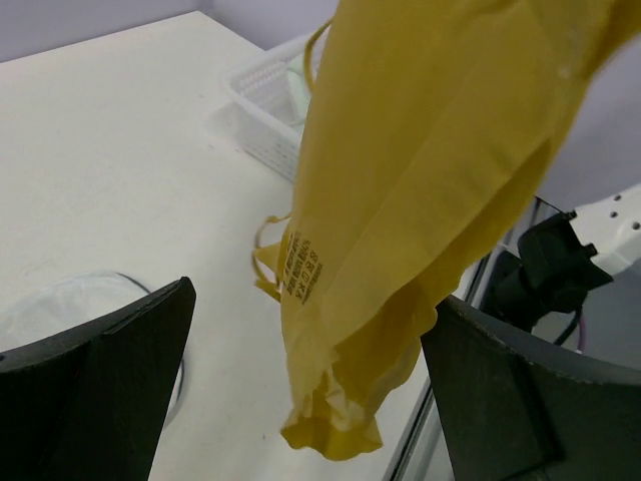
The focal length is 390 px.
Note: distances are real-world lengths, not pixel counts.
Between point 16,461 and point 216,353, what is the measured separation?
326 mm

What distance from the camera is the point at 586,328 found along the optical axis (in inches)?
21.52

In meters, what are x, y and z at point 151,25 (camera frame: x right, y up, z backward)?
(-0.299, 0.389, -0.694)

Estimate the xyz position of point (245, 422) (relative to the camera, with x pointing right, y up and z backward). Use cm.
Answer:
(-6.6, -16.2, -35.2)

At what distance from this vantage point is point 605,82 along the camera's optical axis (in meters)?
0.550

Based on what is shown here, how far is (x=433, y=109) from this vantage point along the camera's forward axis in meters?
0.083

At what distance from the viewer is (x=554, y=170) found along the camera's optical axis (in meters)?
0.659

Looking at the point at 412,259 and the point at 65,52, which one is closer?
the point at 412,259

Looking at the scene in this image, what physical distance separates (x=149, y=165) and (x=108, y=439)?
46.5 centimetres

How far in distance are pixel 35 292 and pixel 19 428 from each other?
0.374 m

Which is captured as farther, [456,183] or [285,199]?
[285,199]

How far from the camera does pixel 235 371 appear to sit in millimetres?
377

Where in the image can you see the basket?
(262, 111)

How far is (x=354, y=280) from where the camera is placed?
111 mm

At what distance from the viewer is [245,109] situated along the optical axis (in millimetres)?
460

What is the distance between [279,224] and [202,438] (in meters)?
0.259

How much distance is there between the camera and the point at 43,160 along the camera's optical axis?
0.459 meters

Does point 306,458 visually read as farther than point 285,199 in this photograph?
No
